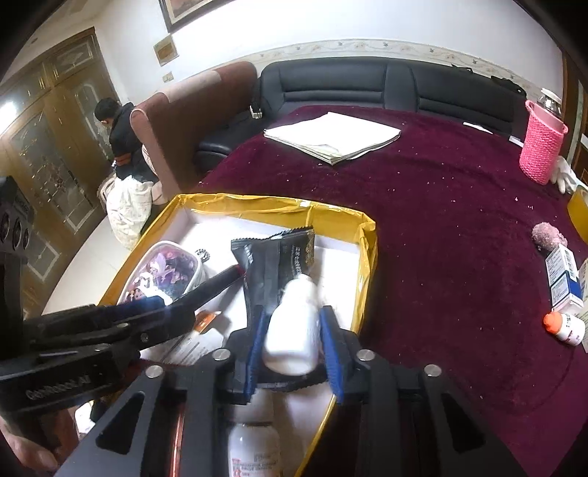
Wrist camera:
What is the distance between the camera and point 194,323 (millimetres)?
Approx. 159 mm
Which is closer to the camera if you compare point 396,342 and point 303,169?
Point 396,342
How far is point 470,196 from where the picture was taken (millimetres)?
Approx. 210 mm
